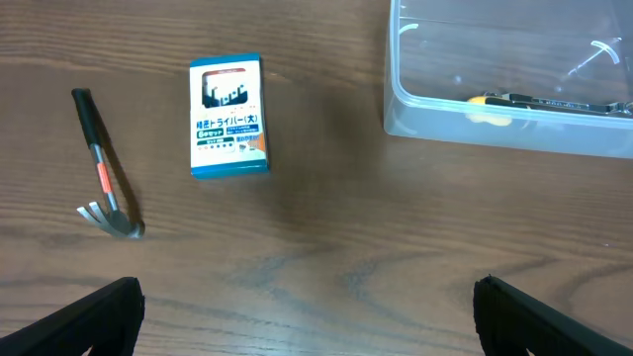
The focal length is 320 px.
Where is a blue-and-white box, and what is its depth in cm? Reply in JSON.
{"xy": [229, 153], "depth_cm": 32.4}
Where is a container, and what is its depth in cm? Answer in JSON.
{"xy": [539, 48], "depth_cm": 38.8}
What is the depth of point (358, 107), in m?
0.364
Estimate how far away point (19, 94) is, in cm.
36.4
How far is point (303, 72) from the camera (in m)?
0.376
